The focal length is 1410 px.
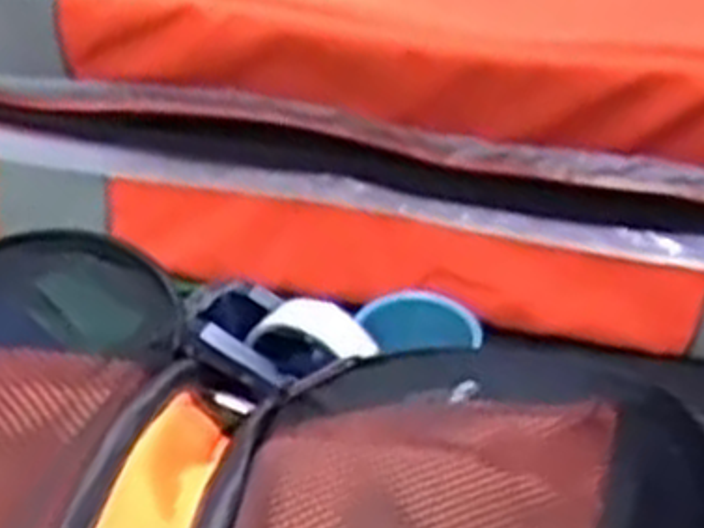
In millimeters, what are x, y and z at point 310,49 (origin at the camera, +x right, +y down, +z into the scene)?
(-25, -132, 869)

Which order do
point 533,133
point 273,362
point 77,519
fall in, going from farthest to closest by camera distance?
point 533,133
point 273,362
point 77,519

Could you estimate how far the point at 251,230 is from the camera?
3.185 feet

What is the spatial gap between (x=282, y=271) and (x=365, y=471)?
0.608m

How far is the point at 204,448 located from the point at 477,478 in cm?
7.6

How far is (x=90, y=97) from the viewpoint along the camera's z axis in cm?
93.7

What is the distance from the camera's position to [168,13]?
2.939 feet

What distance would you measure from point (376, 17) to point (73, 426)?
1.734ft

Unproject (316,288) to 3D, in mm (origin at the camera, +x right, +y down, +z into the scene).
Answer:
(-25, 17, 992)

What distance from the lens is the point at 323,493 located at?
14.84 inches

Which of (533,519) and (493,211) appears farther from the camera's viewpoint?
(493,211)

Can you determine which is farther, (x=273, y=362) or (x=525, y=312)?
(x=525, y=312)

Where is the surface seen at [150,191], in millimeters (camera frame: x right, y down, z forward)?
(-137, -49, 959)

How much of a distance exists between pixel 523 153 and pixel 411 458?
0.533 meters

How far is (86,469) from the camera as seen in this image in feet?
1.213

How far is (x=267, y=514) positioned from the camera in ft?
1.211

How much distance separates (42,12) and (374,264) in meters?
0.276

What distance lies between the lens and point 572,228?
0.917 metres

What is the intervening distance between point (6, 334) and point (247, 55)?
453 mm

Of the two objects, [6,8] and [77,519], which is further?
[6,8]

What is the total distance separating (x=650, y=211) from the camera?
901 mm

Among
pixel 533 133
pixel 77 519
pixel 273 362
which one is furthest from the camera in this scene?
pixel 533 133

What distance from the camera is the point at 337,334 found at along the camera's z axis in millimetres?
753
